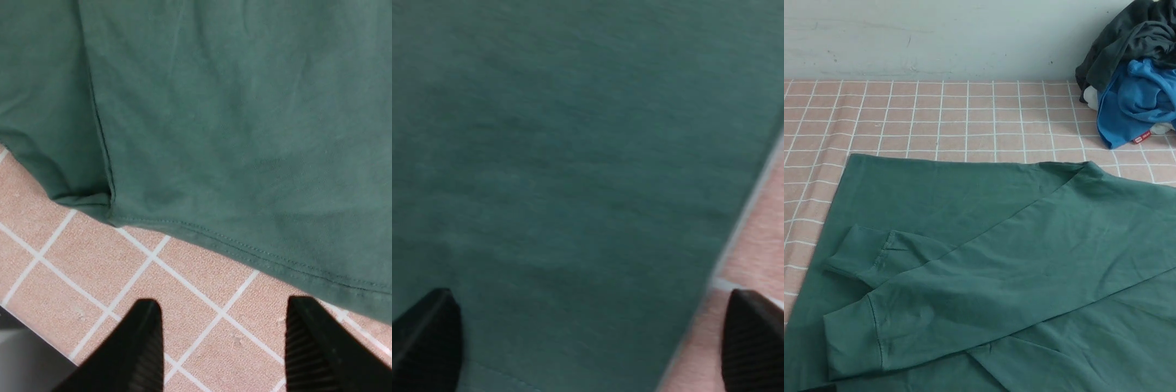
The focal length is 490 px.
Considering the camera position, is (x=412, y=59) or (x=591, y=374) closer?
(x=412, y=59)

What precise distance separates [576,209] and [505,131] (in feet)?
0.078

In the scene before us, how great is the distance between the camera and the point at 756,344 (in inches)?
3.93

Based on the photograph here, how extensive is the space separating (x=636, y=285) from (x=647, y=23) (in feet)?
0.193

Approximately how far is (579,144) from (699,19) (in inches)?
1.40

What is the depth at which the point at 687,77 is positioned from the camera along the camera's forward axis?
0.343 feet

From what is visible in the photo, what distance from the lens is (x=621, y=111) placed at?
0.107m

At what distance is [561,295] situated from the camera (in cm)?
11.9

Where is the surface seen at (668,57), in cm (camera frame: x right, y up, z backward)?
(1.7, 2.9, -10.3)

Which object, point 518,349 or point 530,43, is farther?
point 518,349

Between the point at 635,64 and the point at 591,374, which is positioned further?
the point at 591,374

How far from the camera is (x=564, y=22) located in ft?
0.333

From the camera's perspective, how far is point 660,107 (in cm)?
10.6

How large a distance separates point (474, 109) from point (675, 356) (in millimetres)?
77

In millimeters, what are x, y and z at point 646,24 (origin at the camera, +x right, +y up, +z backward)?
(12, 35, -102)

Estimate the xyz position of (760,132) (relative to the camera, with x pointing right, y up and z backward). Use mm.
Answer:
(37, 14, -108)

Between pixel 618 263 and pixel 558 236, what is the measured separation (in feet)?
0.051

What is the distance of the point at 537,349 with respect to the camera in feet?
0.403

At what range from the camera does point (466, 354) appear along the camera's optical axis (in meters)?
0.123

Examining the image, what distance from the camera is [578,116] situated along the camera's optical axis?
107mm

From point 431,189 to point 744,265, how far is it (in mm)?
75
